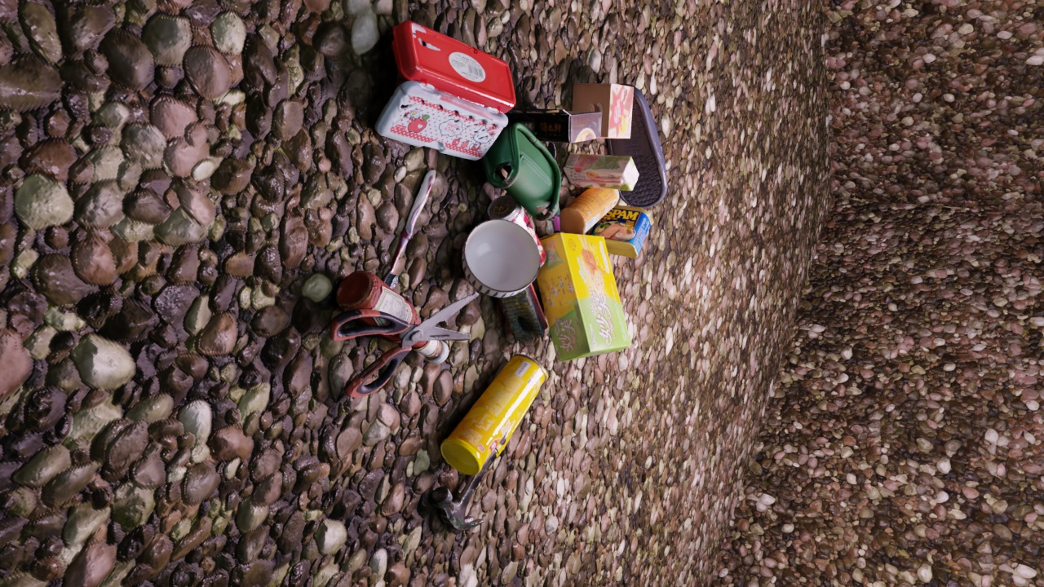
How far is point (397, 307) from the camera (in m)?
0.939
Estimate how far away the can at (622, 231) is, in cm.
145.5
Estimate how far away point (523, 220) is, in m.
1.157
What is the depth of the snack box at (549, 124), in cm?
116.5
